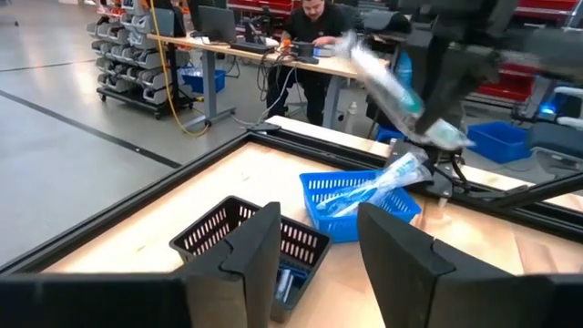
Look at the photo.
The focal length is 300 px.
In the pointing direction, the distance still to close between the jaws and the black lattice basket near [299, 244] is 9 in.
